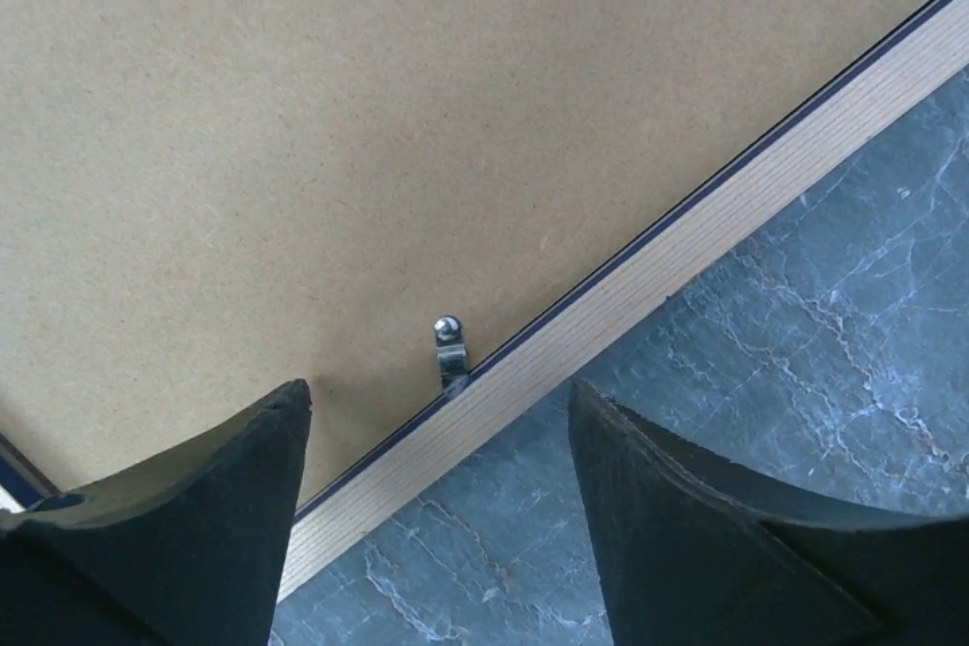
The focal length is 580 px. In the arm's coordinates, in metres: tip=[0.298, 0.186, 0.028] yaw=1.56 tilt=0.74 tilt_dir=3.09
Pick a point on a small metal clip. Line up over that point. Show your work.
Small metal clip: pixel (447, 329)
Going straight down, the gripper lands at: (437, 384)
Offset right in the picture: about 0.003 m
Offset up in the picture: about 0.015 m
Picture right, in the arm's axes = (cos(yaw), sin(yaw)) = (cos(1.56), sin(1.56)) = (0.011, 1.000)
Picture up, in the arm's axes = (-sin(yaw), cos(yaw)) = (-1.000, 0.011)
Move = offset right * picture right + offset up * picture up = 0.003 * (0.011, 1.000) + 0.015 * (-1.000, 0.011) = (-0.015, 0.003) m
Goal = tip + move = (0.298, 0.186) + (-0.015, 0.003) = (0.283, 0.189) m
Length of the move = sqrt((-0.015)^2 + 0.003^2) = 0.015 m
Lined up before moving (within 0.02 m)? 0.015 < 0.02, so yes
